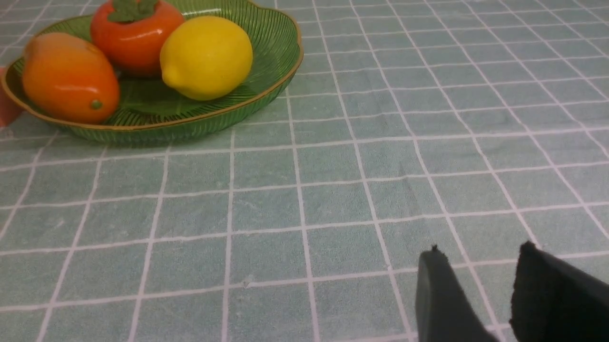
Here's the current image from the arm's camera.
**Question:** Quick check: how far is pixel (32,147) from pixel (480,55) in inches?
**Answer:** 16.7

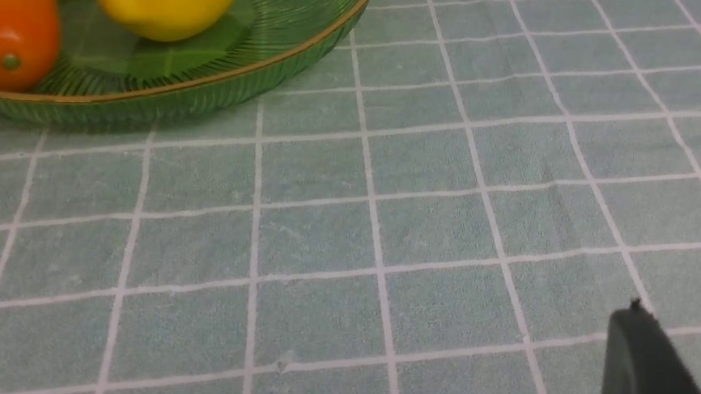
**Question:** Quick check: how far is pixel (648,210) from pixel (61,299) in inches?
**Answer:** 9.1

